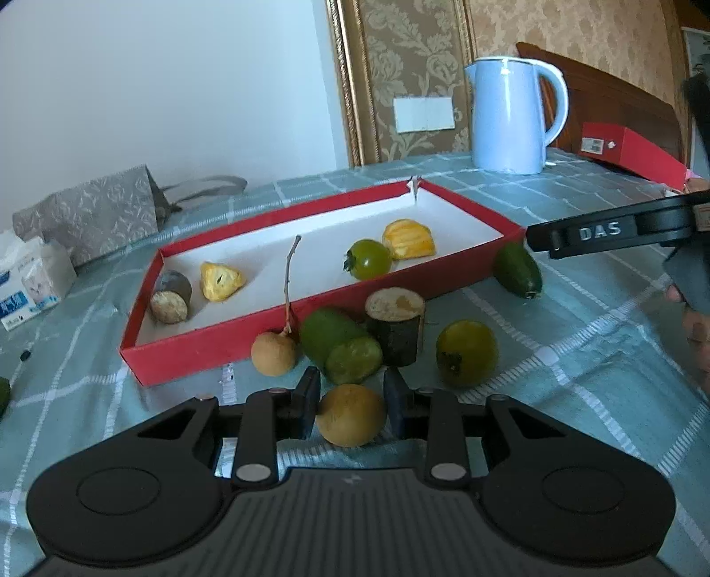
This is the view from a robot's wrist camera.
When the spot at <147, 256> and the round tan longan seen at <352, 415> are compared by distance to the camera, the closer is the round tan longan seen at <352, 415>.
The camera is separated from the cut green fruit seen at <342, 346> by 170 mm.
The real-world distance between the stemmed longan seen at <274, 354> and the yellow-green tomato seen at <466, 353> is approximately 103 mm.
